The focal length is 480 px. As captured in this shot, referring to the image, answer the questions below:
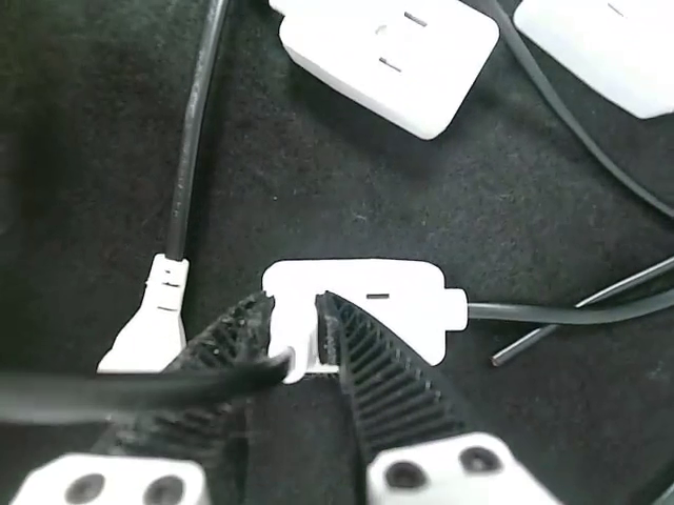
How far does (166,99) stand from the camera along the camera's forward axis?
0.451 feet

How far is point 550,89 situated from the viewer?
0.14 metres

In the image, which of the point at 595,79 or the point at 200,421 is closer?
the point at 200,421

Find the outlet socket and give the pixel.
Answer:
(363, 305)

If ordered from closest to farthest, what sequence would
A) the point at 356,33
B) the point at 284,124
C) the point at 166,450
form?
the point at 166,450
the point at 356,33
the point at 284,124

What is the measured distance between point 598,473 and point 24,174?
198 mm

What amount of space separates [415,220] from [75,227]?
0.331ft

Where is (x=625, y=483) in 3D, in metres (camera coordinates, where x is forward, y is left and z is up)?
(0.152, -0.094, -0.076)

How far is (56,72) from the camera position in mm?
137

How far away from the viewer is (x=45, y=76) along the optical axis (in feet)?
0.45

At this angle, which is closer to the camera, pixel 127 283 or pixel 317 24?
pixel 317 24

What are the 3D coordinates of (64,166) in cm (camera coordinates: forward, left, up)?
(14.0, 7.8, 2.3)

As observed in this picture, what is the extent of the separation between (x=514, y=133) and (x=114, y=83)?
11.5 centimetres

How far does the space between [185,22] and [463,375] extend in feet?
0.43

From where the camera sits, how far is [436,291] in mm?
128

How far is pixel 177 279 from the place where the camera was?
132mm

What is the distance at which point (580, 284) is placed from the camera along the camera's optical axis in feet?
0.47

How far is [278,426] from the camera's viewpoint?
0.491 feet
